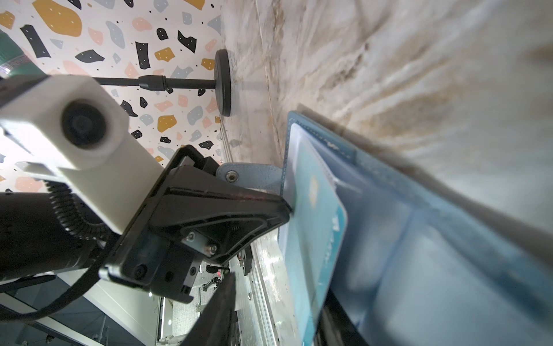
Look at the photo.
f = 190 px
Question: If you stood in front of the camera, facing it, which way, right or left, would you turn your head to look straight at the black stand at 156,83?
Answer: right

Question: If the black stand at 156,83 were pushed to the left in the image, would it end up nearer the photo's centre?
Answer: no

